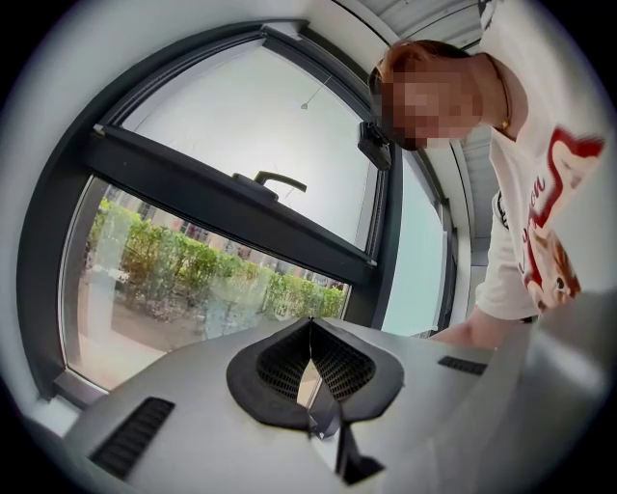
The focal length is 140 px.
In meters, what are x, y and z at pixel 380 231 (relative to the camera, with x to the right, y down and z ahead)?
(0.259, -0.044, 0.487)

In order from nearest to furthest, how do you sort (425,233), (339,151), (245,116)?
(245,116) → (339,151) → (425,233)

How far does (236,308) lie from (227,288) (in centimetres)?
6.0

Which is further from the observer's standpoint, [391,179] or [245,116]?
[391,179]

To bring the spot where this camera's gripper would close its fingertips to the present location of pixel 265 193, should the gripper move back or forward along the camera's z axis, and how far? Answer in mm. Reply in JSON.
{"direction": "forward", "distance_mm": 204}

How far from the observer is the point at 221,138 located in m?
0.295

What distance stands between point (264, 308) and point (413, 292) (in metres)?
0.935

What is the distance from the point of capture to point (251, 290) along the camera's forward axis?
0.361 metres

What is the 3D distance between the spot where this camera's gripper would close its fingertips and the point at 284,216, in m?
0.236

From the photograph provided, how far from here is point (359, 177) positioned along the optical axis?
56.0 centimetres

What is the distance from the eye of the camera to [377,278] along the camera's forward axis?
1.465 ft

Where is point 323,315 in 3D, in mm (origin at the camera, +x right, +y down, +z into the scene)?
(55, 248, 473)

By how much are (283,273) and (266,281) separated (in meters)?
0.054

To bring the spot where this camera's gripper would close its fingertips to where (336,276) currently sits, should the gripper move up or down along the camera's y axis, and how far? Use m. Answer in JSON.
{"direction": "down", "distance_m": 0.041}

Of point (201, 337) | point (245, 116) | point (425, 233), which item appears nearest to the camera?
point (201, 337)

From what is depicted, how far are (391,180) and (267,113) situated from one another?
0.540 metres

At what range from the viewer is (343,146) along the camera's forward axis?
530 mm

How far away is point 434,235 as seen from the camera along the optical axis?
46.44 inches

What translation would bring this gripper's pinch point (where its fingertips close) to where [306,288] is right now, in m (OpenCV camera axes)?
(-0.012, 0.089, 0.334)

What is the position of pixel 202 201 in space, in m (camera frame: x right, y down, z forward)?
(-0.195, -0.079, 0.233)

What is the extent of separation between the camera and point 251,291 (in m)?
0.361

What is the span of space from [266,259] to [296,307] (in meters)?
0.177

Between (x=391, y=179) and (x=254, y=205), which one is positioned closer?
(x=254, y=205)

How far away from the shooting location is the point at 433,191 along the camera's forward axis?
4.960ft

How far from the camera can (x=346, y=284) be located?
522 millimetres

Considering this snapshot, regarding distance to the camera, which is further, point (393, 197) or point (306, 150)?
point (393, 197)

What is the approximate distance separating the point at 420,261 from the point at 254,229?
1.126 meters
